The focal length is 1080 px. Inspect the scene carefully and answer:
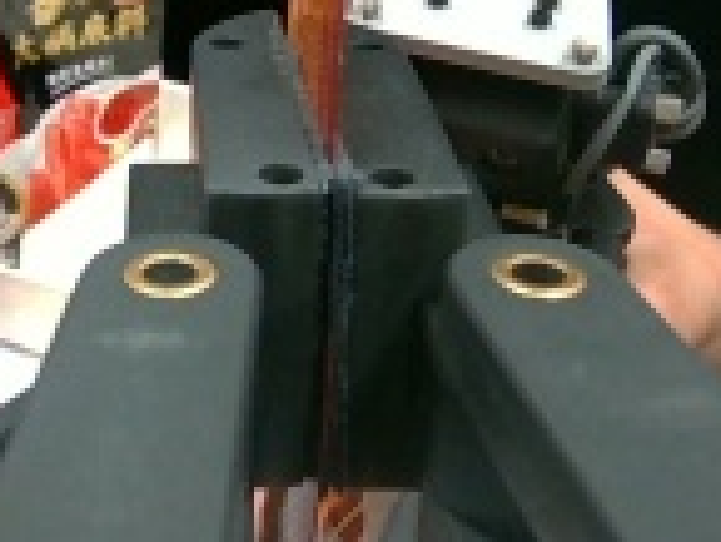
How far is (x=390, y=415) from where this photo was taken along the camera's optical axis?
0.094m

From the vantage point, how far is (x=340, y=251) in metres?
0.090

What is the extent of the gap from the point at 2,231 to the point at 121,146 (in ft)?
0.267

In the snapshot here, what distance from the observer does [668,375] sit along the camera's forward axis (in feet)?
0.234

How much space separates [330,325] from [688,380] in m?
0.032

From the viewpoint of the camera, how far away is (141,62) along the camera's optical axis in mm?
531

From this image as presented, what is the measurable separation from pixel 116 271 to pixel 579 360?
0.107 feet

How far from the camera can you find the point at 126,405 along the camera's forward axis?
0.065 meters

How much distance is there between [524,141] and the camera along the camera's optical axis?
0.238m

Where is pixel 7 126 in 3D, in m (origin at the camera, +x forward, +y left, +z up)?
(0.471, 0.160, 0.065)

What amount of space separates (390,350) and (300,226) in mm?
13

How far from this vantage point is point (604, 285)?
0.081 m

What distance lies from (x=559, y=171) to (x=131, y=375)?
0.190 metres

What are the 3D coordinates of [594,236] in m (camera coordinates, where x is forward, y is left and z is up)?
(0.253, -0.052, 0.008)

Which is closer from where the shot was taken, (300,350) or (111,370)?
(111,370)

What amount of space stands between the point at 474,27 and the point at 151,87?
34.5 centimetres

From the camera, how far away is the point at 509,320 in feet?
0.251

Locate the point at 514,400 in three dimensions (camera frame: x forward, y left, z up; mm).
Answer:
(70, -9, -8)

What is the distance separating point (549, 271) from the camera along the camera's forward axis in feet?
0.274
